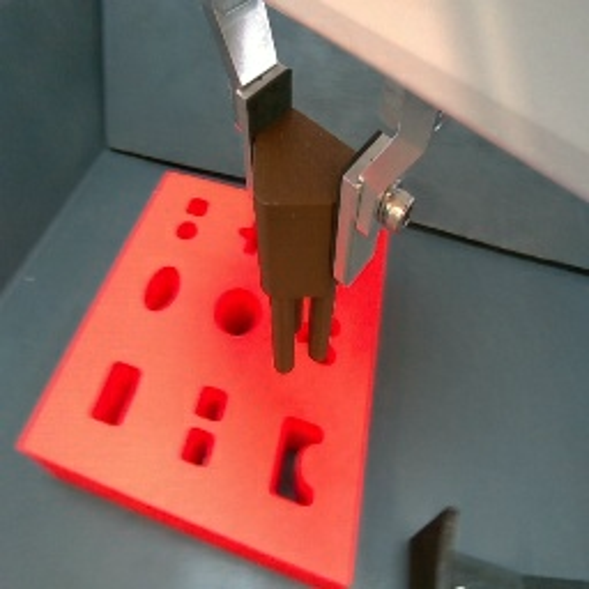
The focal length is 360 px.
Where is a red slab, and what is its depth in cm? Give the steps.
Location: (169, 403)
Opposite edges: (92, 307), (366, 421)
Size in the image = sqrt((366 - 92)^2 + (421 - 307)^2) = 297 px
True size ≈ 22.8 cm
Depth = focal length * true size / size in the image = 360 * 22.8 / 297 = 27.6 cm
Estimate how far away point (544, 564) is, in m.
0.260
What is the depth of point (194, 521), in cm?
22.3
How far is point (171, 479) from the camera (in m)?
0.234
